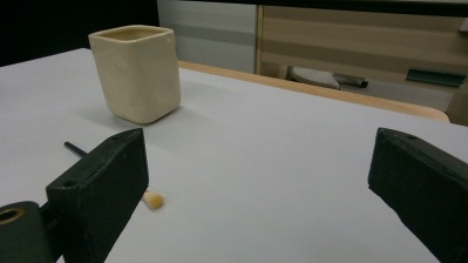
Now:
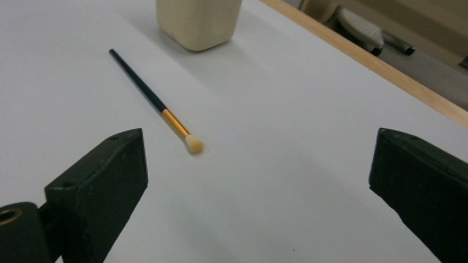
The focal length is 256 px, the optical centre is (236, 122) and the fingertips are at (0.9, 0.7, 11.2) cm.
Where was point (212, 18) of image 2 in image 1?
[154, 89]
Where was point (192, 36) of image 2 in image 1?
[140, 110]
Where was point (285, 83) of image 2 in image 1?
[240, 126]
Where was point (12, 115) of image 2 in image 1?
out of view
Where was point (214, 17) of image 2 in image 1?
[154, 88]
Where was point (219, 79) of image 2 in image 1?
[174, 139]
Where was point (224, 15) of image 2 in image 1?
[165, 85]
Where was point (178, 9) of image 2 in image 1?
[122, 91]
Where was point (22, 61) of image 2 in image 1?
out of view
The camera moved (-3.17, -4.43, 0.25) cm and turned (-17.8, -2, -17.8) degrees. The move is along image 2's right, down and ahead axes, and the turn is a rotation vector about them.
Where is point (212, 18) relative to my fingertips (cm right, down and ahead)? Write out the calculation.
Same point in image 1: (154, 89)
Lens distortion: small
With the camera's turn undone = (154, 89) rotated by (17.8, 2, 17.8) degrees = (184, -22)
Shift in y = -22 - 18 = -40 px
Pixels from centre = -22 - 122 = -144 px
Depth = (focal length × move down - pixels from centre × move ahead) / shift = (256 × (-4.43) - (-144) × 0.25) / (-40) = (-1134.08 - (-36)) / (-40) = -1098.08 / (-40) = 27.5 cm
Right of the camera ≈ -2.5 cm
Down from the camera ≈ -11.3 cm
From the fingertips = (right, down, depth) - fingertips = (-2.5, -11.3, 27.5) - (0.9, 0.7, 11.2) = (-3.4, -12.0, 16.3) cm
Between the fingers? no
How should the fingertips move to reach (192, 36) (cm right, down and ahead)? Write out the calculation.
Same point in image 1: (140, 110)
Lens distortion: small
With the camera's turn undone = (140, 110) rotated by (17.8, 2, 17.8) degrees = (164, -2)
Shift in y = -2 - 36 = -38 px
Pixels from centre = -2 - 122 = -124 px
Depth = (focal length × move down - pixels from centre × move ahead) / shift = (256 × (-4.43) - (-124) × 0.25) / (-38) = (-1134.08 - (-31)) / (-38) = -1103.08 / (-38) = 29.0 cm
Right of the camera = (x - centre x) × depth / focal length = (192 - 236) × 29.0 / 256 = -5.0 cm
Down from the camera = (y - centre y) × depth / focal length = (36 - 122) × 29.0 / 256 = -9.7 cm
From the fingertips = (right, down, depth) - fingertips = (-5.0, -9.7, 29.0) - (0.9, 0.7, 11.2) = (-5.9, -10.4, 17.8) cm
Between the fingers? no
